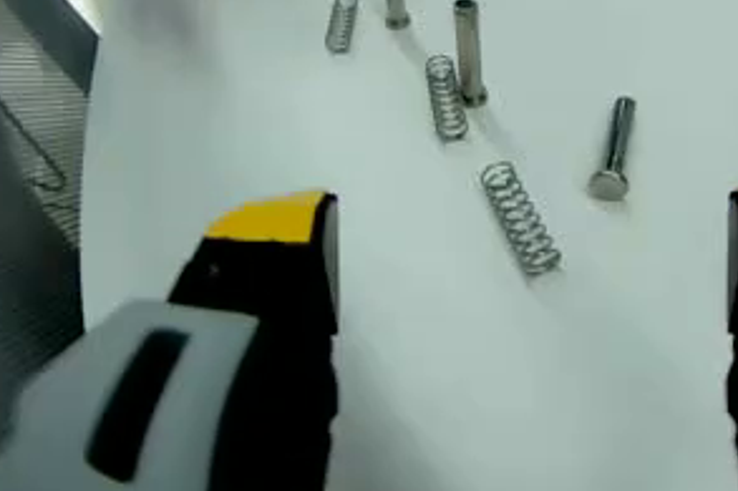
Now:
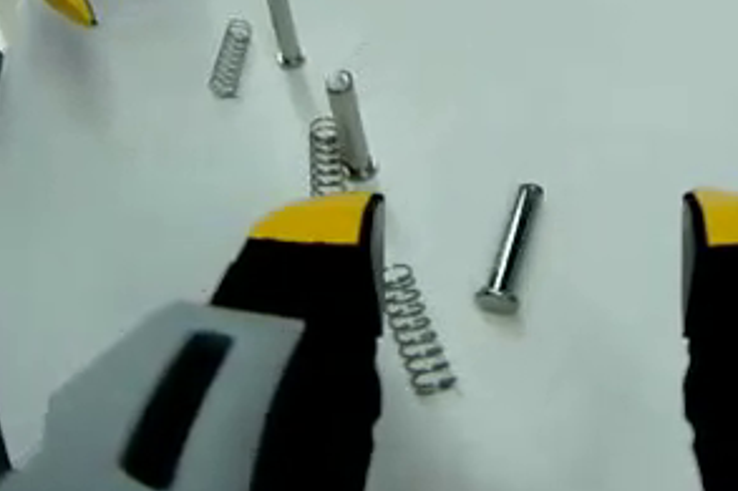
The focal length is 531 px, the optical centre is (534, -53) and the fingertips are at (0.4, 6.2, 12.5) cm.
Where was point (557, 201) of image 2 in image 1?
[645, 114]
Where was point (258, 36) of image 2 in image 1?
[365, 2]
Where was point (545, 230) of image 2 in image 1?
[638, 137]
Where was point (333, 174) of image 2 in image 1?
[452, 104]
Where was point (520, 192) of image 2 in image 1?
[618, 103]
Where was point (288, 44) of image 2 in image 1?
[396, 6]
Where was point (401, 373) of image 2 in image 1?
[508, 258]
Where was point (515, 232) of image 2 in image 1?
[621, 130]
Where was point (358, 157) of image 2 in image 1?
[473, 86]
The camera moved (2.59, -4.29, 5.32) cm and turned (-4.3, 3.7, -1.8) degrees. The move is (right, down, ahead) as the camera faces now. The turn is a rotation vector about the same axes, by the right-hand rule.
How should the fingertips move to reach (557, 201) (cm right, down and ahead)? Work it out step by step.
In image 1: (645, 114)
Lens distortion: too large to triangulate
Depth by eye ≈ 21.2 cm
Right of the camera ≈ 1.0 cm
Down from the camera ≈ 11.0 cm
From the fingertips = (right, down, depth) − fingertips = (1.0, 11.0, 21.2) − (0.4, 6.2, 12.5) = (0.6, 4.8, 8.7) cm
Between the fingers? no
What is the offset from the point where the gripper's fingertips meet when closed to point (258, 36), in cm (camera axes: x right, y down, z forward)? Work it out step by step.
In image 1: (365, 2)
Lens distortion: too large to triangulate
Depth by eye ≈ 28.4 cm
Right of the camera ≈ -16.5 cm
Down from the camera ≈ 5.3 cm
From the fingertips = (right, down, depth) − fingertips = (-16.5, 5.3, 28.4) − (0.4, 6.2, 12.5) = (-16.9, -0.9, 15.9) cm
Between the fingers? no
